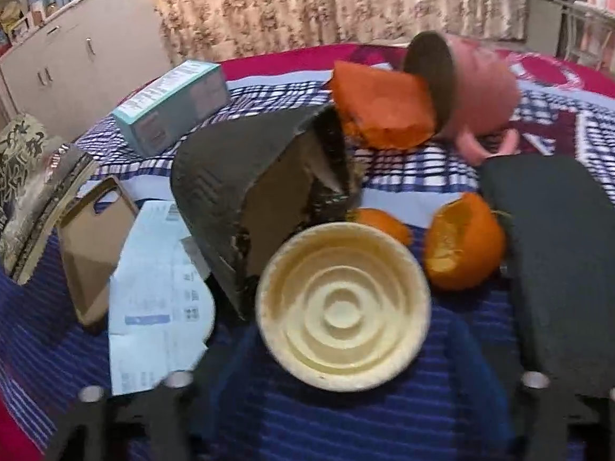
Measured from the camera, the pale round lid is 5.0 inches away.
To grasp the pale round lid, the gripper must open about 2.5 inches.
